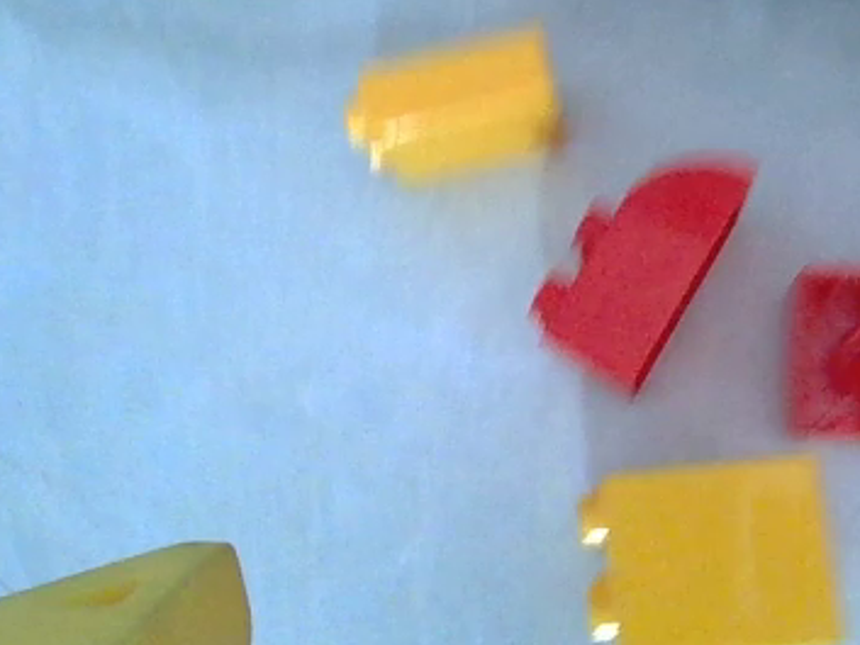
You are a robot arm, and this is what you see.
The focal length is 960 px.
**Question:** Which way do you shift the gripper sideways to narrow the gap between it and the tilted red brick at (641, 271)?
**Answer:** Right

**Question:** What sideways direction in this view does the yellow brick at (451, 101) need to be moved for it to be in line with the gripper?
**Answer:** Right

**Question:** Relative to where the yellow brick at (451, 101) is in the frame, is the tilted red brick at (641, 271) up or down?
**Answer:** Down

